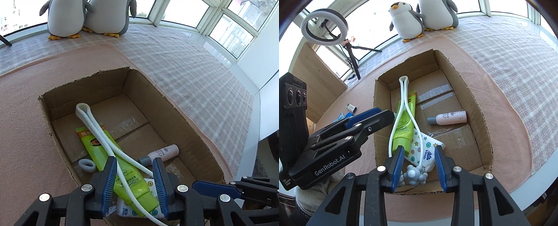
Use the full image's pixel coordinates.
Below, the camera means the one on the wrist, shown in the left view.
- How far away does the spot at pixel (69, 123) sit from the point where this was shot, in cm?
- About 21.0 centimetres
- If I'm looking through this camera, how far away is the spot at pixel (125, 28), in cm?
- About 45.2 centimetres
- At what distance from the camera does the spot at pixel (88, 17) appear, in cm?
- About 37.4 centimetres
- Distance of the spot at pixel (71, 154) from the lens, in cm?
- About 18.2 centimetres
